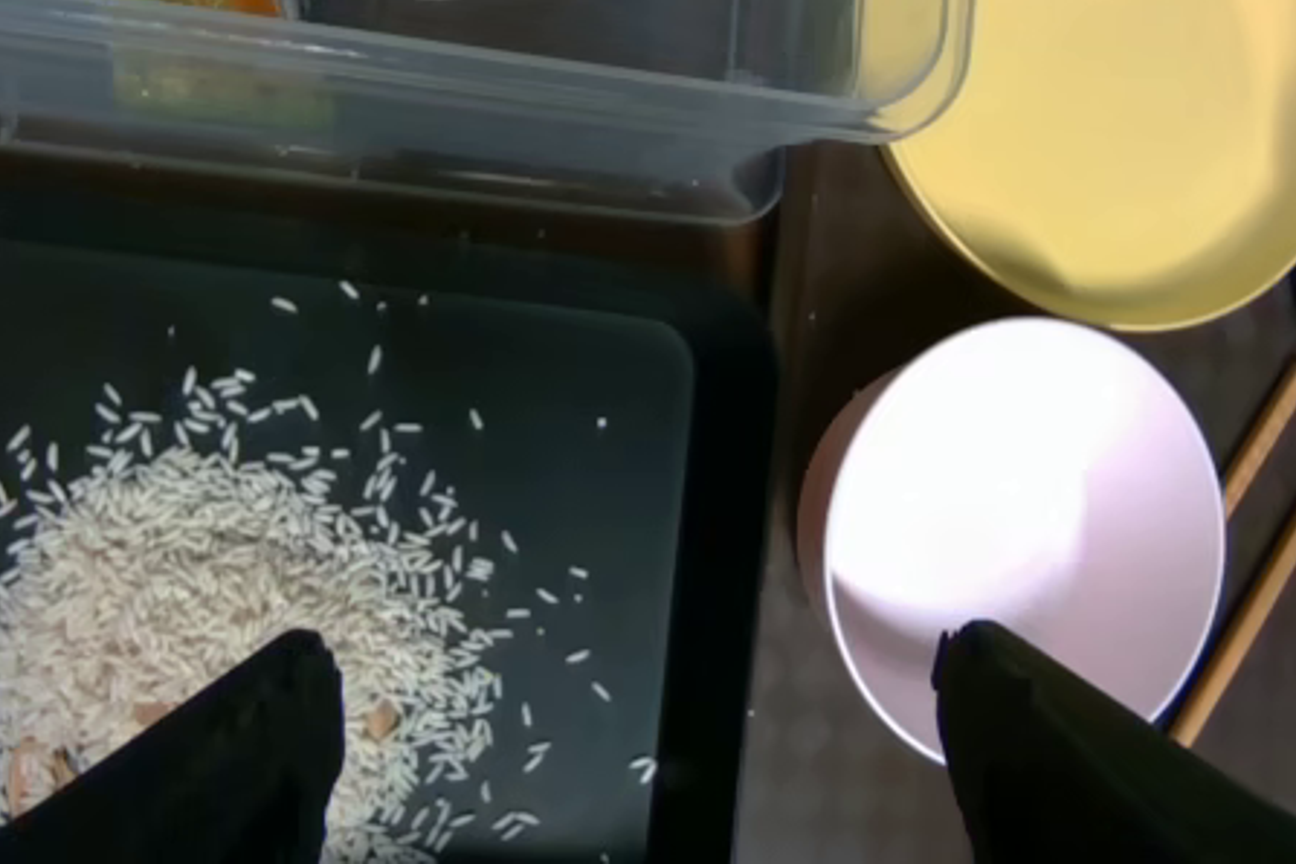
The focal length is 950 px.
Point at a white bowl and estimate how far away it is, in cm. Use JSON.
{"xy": [1024, 500], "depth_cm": 28.9}
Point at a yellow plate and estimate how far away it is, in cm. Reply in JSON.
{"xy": [1129, 166], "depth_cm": 30.8}
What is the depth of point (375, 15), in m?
0.249
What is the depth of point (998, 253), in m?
0.294
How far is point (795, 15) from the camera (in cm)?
27.8
